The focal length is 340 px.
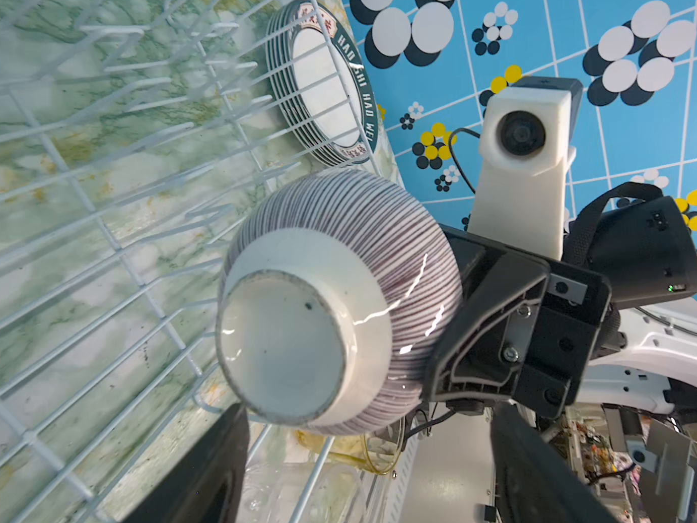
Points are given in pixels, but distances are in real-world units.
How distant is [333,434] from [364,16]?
0.701m

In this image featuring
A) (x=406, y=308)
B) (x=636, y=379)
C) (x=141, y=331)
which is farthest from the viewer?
(x=636, y=379)

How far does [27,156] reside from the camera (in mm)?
208

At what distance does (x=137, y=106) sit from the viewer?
26.2 cm

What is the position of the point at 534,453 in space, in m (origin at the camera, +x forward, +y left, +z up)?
(0.077, -0.041, -0.039)

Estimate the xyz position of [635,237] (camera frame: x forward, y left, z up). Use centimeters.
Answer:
(19.3, -17.3, 1.4)

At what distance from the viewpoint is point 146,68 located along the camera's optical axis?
0.268 m

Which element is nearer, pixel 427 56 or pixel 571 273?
pixel 571 273

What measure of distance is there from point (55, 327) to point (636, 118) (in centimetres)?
77.7

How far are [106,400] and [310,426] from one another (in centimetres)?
17.5

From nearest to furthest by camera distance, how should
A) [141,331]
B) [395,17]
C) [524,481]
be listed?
1. [524,481]
2. [141,331]
3. [395,17]

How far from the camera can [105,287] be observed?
23.6 centimetres

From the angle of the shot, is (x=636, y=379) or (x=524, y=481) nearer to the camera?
(x=524, y=481)

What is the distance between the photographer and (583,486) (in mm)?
69

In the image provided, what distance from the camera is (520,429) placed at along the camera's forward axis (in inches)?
3.31

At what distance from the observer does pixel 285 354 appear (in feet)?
0.371

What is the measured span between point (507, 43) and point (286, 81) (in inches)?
17.16

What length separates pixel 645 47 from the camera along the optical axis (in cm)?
47.8

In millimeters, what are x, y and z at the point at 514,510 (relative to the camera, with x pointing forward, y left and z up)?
(85, -40, -55)

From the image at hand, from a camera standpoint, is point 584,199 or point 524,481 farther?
point 584,199

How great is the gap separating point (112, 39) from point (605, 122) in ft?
2.293

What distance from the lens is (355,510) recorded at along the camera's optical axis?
43.2 cm

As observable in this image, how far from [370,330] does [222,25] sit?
35.0 cm
